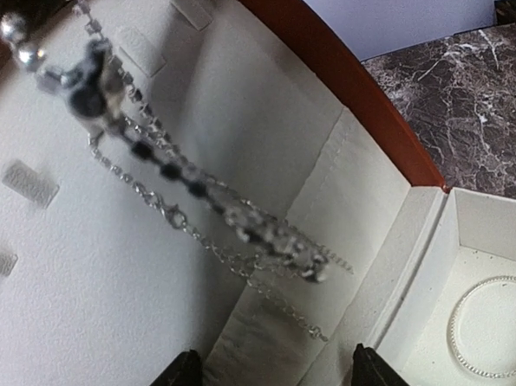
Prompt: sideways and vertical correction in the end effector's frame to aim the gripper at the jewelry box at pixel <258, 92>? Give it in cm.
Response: Left 0.6 centimeters, up 8.4 centimeters.

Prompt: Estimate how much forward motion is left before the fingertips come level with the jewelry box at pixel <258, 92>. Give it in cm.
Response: 4.0 centimeters.

